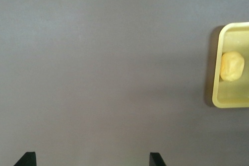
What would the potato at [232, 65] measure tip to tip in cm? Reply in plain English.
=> In the real world, the longest dimension of the potato at [232, 65] is about 9.0cm.
